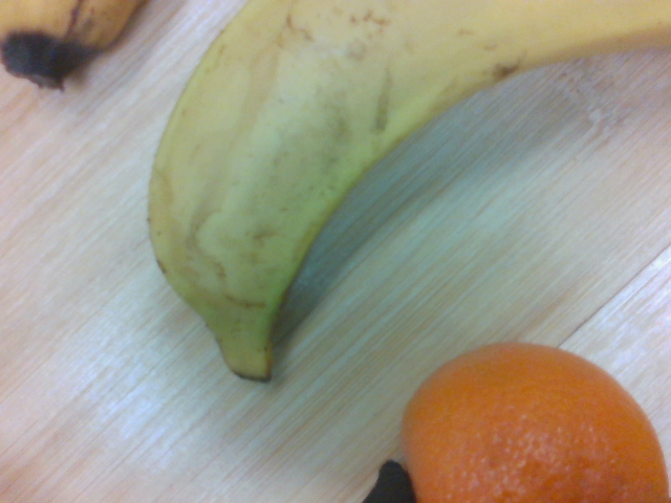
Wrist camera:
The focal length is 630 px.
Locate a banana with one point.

(253, 178)

